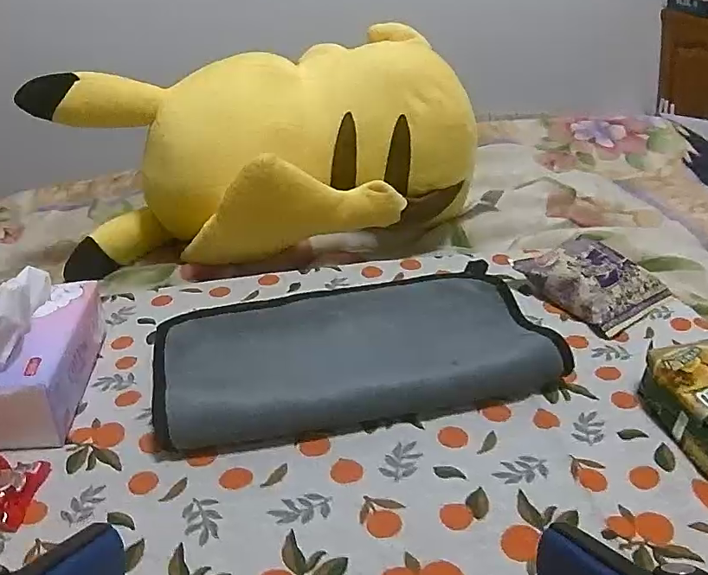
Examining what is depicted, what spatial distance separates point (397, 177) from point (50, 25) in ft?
4.26

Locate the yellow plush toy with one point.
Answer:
[294, 154]

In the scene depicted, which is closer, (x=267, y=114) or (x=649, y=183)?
(x=267, y=114)

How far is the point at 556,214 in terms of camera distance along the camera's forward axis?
811mm

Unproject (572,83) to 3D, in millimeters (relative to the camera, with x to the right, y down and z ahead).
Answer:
(668, -645, 1845)

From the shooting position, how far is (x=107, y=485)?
0.38 m

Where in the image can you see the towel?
(354,357)

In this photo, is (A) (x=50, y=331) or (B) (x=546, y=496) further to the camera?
(A) (x=50, y=331)

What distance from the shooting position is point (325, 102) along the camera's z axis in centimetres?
70.0

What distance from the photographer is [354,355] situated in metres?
0.49

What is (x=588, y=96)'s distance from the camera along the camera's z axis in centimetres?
187.1

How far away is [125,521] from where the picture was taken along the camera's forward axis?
1.160 ft

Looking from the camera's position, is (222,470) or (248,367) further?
(248,367)

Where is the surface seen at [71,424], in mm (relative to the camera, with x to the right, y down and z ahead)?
(-209, 97, 435)

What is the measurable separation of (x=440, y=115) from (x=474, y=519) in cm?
47.3

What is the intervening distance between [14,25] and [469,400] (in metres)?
1.63

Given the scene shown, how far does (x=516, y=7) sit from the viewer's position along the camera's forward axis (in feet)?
5.60

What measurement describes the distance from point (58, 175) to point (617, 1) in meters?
1.73

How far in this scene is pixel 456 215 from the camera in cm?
78.1
